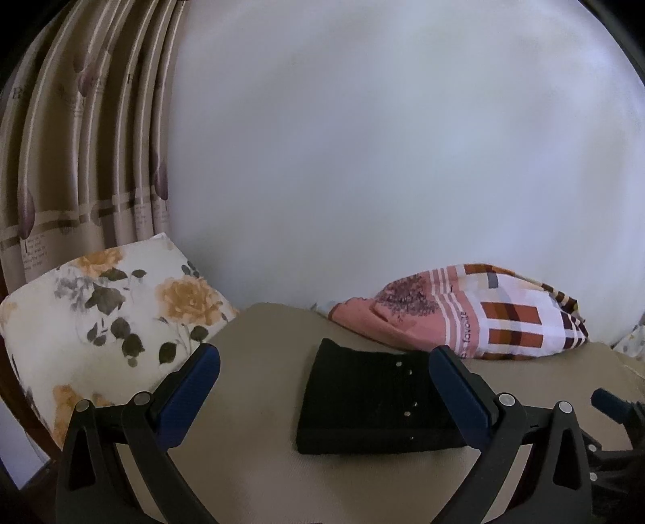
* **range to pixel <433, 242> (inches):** 24.2
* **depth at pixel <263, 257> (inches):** 31.1
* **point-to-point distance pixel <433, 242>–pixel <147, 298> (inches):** 28.5
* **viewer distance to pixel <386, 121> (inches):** 21.4
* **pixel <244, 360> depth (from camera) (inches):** 18.4
